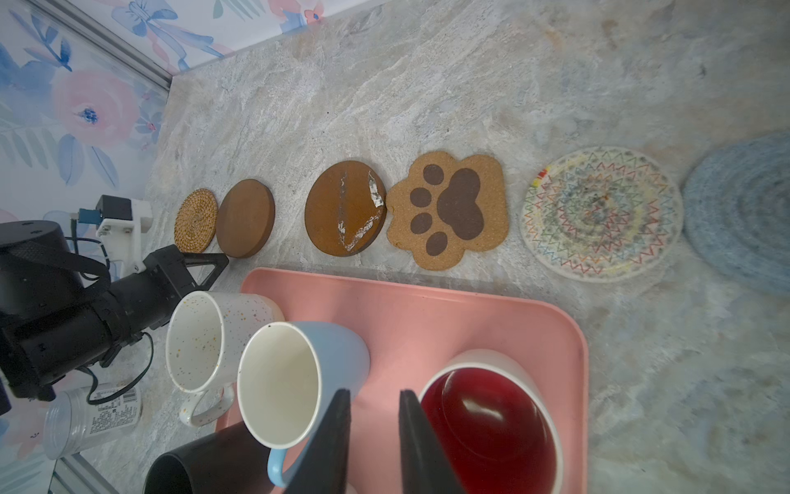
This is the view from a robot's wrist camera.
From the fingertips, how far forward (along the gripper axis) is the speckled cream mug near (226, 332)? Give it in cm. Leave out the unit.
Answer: 14
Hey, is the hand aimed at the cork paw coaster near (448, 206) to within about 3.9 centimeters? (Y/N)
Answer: N
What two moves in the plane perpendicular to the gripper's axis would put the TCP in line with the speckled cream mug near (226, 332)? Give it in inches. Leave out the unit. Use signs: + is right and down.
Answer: (-6, 4)
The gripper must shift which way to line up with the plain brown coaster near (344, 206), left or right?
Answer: left
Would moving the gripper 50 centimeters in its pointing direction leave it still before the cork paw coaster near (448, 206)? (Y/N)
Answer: N
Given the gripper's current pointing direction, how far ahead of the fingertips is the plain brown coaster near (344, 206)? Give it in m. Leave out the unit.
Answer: 0.26
